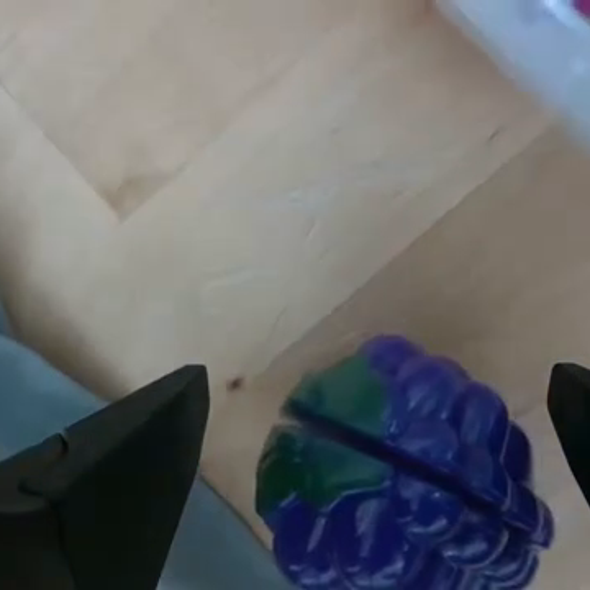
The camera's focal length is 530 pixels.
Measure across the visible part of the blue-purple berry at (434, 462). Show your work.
Actual size ≈ 5.0 cm
Endpoints: (258, 462), (531, 462)
Size in the image = 531 - 258 = 273 px
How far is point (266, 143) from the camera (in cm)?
11.8
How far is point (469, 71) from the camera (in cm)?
11.4
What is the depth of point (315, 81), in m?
0.116
